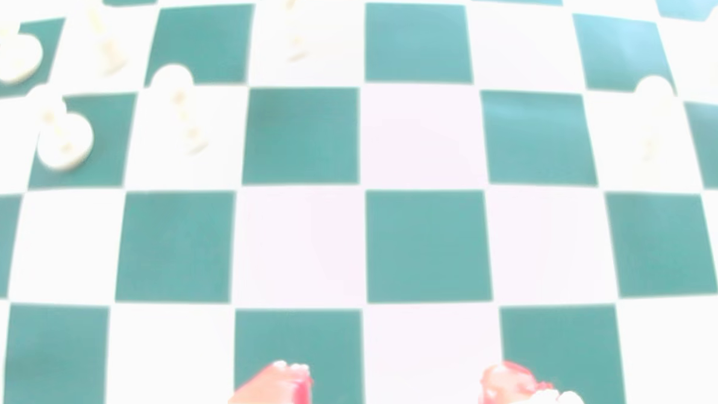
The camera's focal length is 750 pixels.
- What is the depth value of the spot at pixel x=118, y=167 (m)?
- approximately 0.226m
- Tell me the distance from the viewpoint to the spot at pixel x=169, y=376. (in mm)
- approximately 199mm
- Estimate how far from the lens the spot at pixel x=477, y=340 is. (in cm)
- approximately 20.5cm
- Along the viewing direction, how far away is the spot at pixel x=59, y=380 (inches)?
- approximately 7.7in
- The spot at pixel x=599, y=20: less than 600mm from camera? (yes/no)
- yes
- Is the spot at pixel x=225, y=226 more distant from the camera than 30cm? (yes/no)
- no
